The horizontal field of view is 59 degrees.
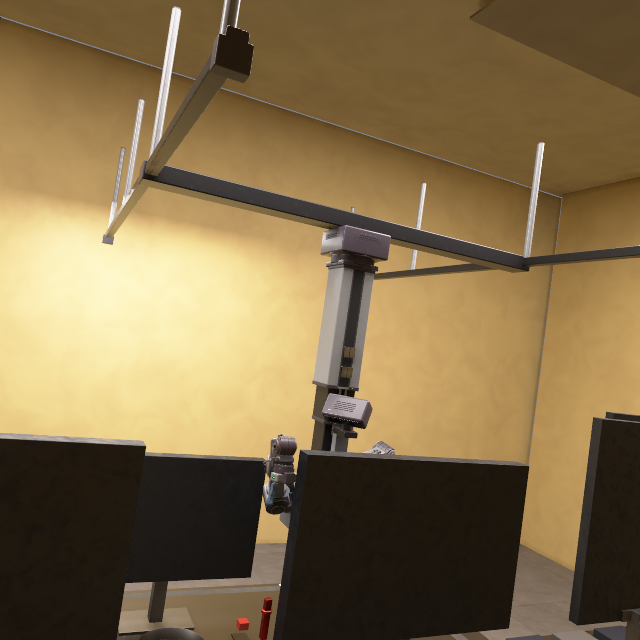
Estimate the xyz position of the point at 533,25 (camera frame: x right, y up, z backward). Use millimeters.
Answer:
(1237, 1706, -3293)

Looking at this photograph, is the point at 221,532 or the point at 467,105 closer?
the point at 221,532

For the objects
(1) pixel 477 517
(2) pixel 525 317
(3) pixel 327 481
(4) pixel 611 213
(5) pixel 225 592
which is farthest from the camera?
(2) pixel 525 317

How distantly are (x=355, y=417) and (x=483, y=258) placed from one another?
3.419ft

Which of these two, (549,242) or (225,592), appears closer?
(225,592)

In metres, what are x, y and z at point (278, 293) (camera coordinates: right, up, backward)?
(-0.384, 0.245, -5.260)

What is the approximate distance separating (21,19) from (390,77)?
2819 millimetres

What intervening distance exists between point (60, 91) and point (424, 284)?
12.259 ft

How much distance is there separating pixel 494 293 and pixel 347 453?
4.830 m

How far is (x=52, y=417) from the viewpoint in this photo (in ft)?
14.754

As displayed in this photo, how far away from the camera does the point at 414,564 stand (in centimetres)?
197.9

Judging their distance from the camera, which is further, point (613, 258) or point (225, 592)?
point (225, 592)

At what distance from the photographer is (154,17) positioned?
3.982 meters

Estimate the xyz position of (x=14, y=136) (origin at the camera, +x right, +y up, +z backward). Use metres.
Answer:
(-2.337, 1.404, -4.347)

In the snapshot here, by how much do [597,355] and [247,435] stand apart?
3.623 m

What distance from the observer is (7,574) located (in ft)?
4.791

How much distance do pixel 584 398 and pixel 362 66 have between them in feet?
13.053

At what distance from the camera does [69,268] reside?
4.525 metres

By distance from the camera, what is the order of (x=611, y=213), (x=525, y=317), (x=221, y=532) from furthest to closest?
(x=525, y=317) > (x=611, y=213) > (x=221, y=532)

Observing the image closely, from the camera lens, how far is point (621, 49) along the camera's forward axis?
340.5 cm

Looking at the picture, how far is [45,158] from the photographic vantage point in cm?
443.8

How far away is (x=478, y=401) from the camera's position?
20.512 feet

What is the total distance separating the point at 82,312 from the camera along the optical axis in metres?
4.571
